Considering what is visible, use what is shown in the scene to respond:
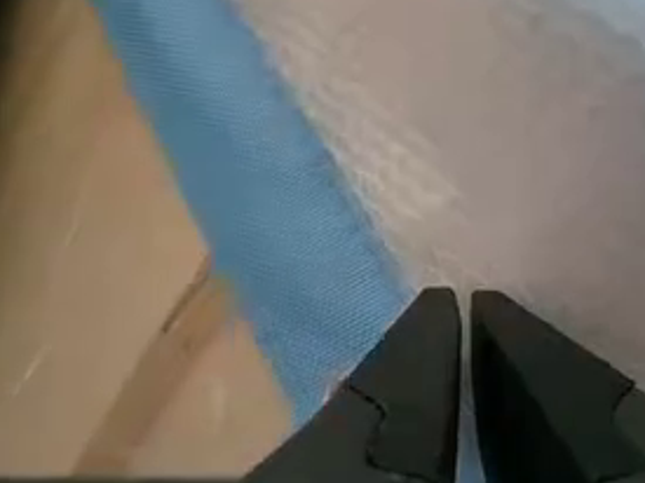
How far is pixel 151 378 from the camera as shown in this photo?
5.15 inches

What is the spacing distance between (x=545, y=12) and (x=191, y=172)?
0.06m

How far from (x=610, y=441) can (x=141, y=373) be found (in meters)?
0.09

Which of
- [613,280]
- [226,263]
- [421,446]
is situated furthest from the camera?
[226,263]

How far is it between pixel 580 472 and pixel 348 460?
1.8cm

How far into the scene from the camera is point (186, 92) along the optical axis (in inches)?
5.10

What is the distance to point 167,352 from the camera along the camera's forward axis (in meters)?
0.13

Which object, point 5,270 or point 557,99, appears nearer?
point 557,99

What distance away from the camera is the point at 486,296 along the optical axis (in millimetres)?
99

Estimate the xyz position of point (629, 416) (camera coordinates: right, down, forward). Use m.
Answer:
(0.027, 0.016, 0.066)

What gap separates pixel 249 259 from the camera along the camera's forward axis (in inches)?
4.84

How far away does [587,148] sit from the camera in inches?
3.95

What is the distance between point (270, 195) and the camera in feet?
0.40

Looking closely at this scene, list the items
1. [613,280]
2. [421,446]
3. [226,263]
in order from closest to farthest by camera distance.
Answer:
1. [421,446]
2. [613,280]
3. [226,263]

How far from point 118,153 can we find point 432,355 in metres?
0.08

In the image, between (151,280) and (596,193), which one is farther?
(151,280)

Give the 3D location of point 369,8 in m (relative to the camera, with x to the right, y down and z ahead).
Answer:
(0.007, -0.036, 0.116)

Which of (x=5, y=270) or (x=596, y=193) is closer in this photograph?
(x=596, y=193)

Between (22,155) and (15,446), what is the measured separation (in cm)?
5.3

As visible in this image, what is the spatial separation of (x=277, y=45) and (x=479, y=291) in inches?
2.06

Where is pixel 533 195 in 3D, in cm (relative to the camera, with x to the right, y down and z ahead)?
(3.0, -0.6, 10.4)

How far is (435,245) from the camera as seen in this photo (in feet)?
0.36

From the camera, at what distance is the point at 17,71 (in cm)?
14.8
